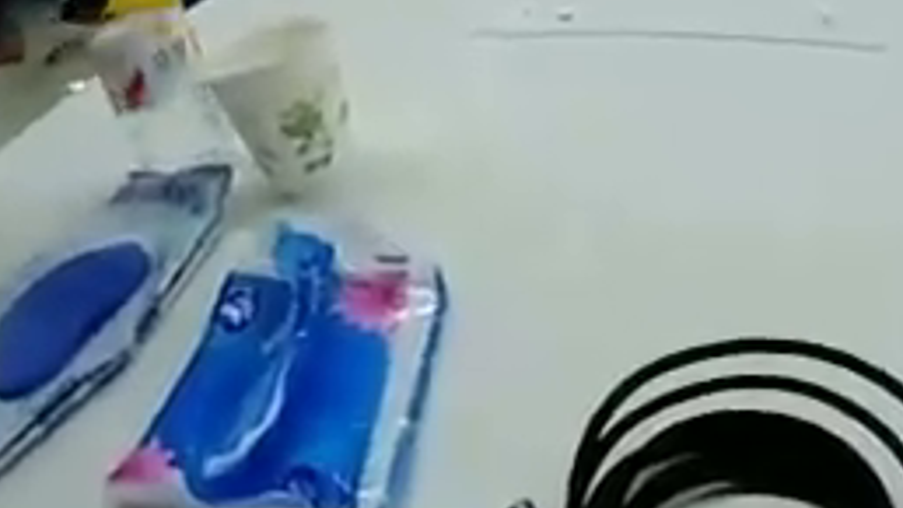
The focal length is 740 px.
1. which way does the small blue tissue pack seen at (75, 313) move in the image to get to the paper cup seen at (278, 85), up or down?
Up
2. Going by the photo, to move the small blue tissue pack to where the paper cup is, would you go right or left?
Right
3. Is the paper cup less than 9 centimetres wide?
Yep
